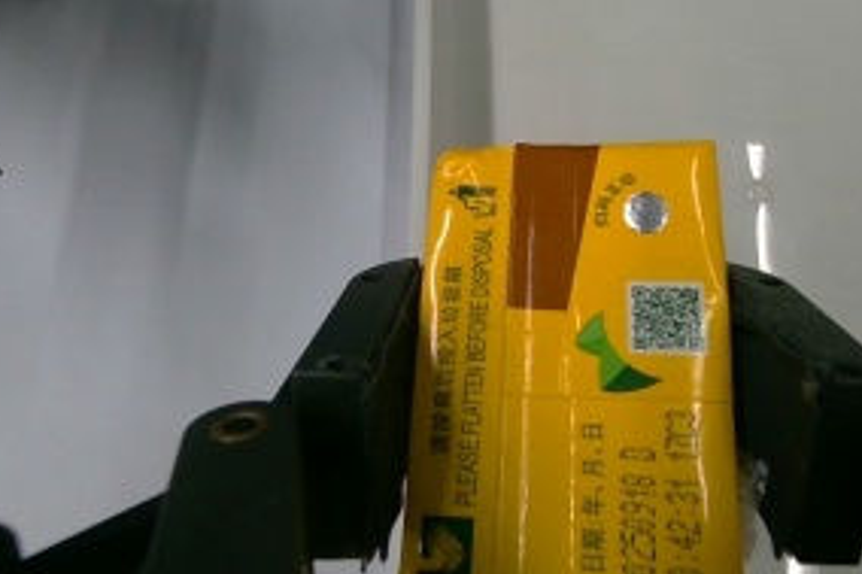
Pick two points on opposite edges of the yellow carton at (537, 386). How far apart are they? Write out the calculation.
True size: about 3.5 cm
Edge pixels: (418, 389), (730, 382)
Size in the image = sqrt((730 - 418)^2 + (389 - 382)^2) = 312 px
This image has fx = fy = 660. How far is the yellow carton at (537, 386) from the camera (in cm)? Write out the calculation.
Depth = focal length * true size / size in the image = 660 * 3.5 / 312 = 7.4 cm
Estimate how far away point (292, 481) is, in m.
0.06
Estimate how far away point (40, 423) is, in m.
0.20
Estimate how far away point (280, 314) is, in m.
0.20
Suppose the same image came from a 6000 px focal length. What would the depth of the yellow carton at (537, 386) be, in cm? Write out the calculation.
Depth = focal length * true size / size in the image = 6000 * 3.5 / 312 = 67.3 cm
